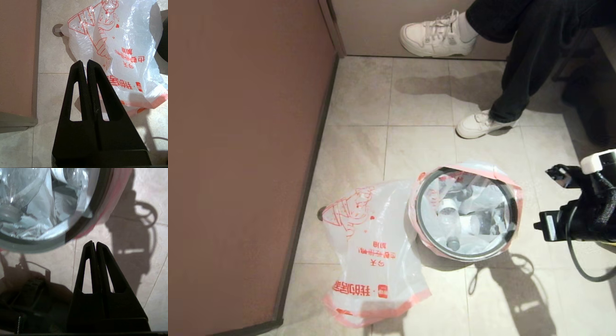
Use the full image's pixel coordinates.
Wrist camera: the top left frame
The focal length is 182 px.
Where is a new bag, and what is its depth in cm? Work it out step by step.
Position in the image: (121, 44)
Endpoints: (96, 1), (158, 106)
Span in the image = √((158 − 96)² + (106 − 1)²) = 122 px
True span ≈ 40.6 cm
Depth = focal length × true span ÷ span in the image = 182 × 40.6 ÷ 122 = 60.6 cm
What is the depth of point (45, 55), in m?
0.72
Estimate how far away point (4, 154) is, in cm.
61.5
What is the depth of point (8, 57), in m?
0.41
